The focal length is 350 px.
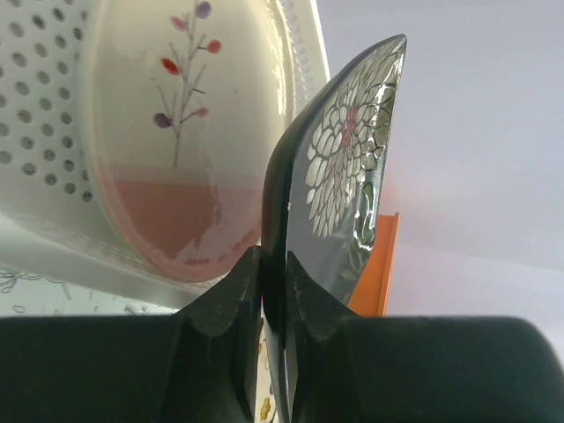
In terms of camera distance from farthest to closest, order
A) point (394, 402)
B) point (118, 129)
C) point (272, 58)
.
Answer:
point (272, 58), point (118, 129), point (394, 402)

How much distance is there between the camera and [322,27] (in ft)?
1.170

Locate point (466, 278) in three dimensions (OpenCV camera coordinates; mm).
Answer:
(536, 177, 959)

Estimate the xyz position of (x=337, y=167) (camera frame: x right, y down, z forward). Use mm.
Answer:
(32, -24, 180)

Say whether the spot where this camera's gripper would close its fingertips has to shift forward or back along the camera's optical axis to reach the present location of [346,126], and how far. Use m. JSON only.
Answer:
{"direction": "forward", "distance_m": 0.026}

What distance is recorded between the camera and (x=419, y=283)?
0.992 metres

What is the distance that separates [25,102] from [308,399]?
178 mm

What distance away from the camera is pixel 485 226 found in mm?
737

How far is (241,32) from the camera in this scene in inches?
8.72

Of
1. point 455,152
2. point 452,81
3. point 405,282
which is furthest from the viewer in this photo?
point 405,282

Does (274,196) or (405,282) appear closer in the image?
(274,196)

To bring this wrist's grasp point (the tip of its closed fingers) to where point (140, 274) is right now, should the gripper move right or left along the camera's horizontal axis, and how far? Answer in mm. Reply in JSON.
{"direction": "left", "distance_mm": 49}

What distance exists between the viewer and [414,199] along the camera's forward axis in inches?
27.57

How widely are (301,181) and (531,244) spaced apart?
2.786 feet

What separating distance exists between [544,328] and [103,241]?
1067mm

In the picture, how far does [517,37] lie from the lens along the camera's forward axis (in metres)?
0.314

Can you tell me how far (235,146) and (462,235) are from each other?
30.12 inches

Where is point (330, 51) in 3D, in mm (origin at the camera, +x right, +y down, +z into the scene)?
(61, -182, 385)

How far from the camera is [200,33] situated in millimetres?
186

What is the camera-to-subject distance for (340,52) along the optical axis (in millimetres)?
383

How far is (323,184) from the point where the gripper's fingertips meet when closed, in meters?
0.045

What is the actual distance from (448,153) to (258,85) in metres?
0.374

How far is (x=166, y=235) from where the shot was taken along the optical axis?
18.9cm

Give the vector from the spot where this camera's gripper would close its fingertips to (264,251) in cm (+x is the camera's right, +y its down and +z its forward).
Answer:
(-0.3, -0.4, -1.9)

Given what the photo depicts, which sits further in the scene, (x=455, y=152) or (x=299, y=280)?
(x=455, y=152)

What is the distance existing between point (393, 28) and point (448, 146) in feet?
0.719

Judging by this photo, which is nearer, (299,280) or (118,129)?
(299,280)
